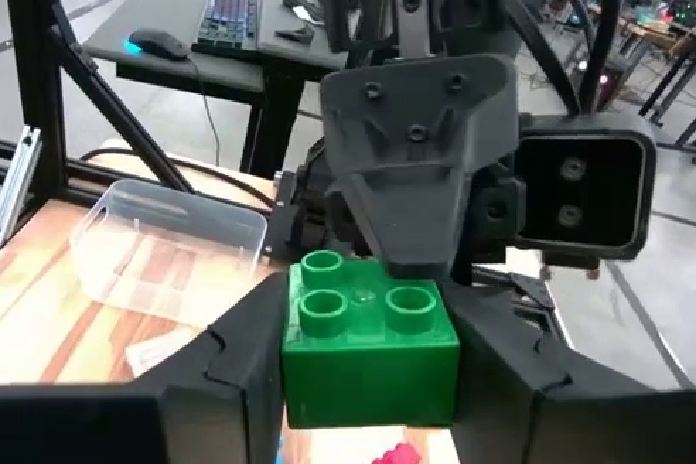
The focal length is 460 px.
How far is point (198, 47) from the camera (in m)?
0.960
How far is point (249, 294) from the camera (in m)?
0.092
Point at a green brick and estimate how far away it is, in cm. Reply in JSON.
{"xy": [371, 340], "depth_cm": 8.5}
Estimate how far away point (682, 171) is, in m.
3.815
